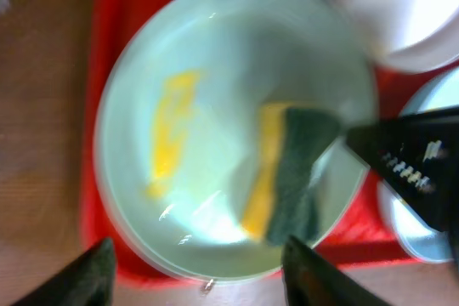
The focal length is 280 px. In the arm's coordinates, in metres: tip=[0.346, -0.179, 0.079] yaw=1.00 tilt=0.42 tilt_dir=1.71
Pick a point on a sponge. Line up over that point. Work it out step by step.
Sponge: pixel (300, 130)
Going straight down, the gripper lands at: (155, 183)
Gap right in the image ~ 0.083 m
Gap up in the image ~ 0.034 m
Image right, in the arm's axes = (cos(yaw), sin(yaw)) = (cos(1.00), sin(1.00)) = (0.540, 0.841)
Image up, in the arm's axes = (-sin(yaw), cos(yaw)) = (-0.841, 0.540)
Move = gap right * image right + gap up * image up = 0.083 * (0.540, 0.841) + 0.034 * (-0.841, 0.540) = (0.016, 0.088) m
Target = tip + move = (0.346, -0.179) + (0.016, 0.088) = (0.362, -0.091) m
Length of the move = sqrt(0.016**2 + 0.088**2) = 0.089 m
Lined up before moving (within 0.02 m)? 0.089 >= 0.02, so no
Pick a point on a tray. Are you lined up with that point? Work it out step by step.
Tray: pixel (359, 245)
Going straight down, the gripper lands at: (155, 183)
Gap right in the image ~ 0.184 m
Gap up in the image ~ -0.076 m
Image right, in the arm's axes = (cos(yaw), sin(yaw)) = (cos(1.00), sin(1.00)) = (0.540, 0.841)
Image up, in the arm's axes = (-sin(yaw), cos(yaw)) = (-0.841, 0.540)
Move = gap right * image right + gap up * image up = 0.184 * (0.540, 0.841) + (-0.076) * (-0.841, 0.540) = (0.163, 0.114) m
Target = tip + move = (0.346, -0.179) + (0.163, 0.114) = (0.509, -0.065) m
Length of the move = sqrt(0.163**2 + 0.114**2) = 0.199 m
Lined up (within 0.02 m)? 0.199 >= 0.02, so no
